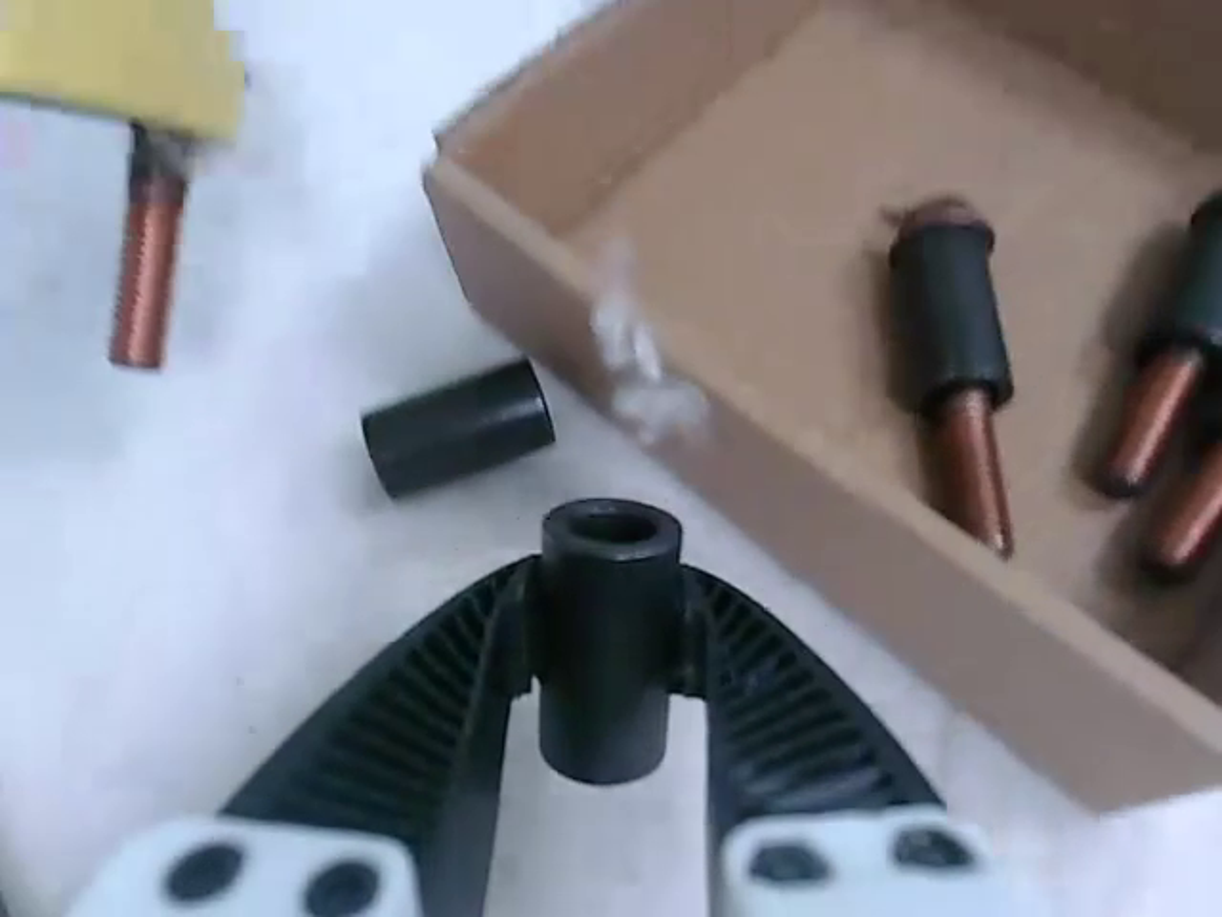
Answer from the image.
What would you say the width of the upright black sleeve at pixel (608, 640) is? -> 1.8 centimetres.
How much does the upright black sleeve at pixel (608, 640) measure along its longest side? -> 3.9 centimetres.
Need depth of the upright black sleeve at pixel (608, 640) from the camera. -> 11.2 centimetres.
